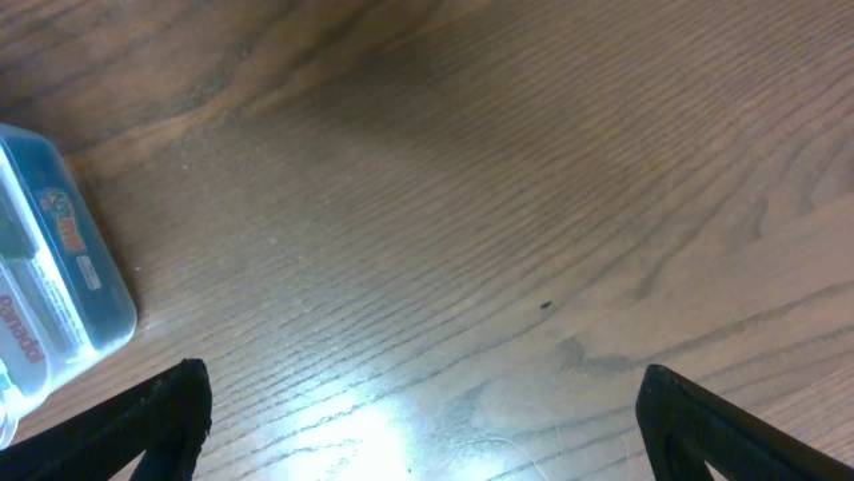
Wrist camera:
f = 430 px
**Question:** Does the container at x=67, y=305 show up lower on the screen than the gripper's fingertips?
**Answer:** No.

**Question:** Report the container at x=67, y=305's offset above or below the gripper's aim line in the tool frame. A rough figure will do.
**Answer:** The gripper's vertical error to the container at x=67, y=305, expressed in its own frame, is 0.03 m down.

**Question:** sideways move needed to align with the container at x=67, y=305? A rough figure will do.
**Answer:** Measured left/right from the fingertips, the container sits 0.15 m left.

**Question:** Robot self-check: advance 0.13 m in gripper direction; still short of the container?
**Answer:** no

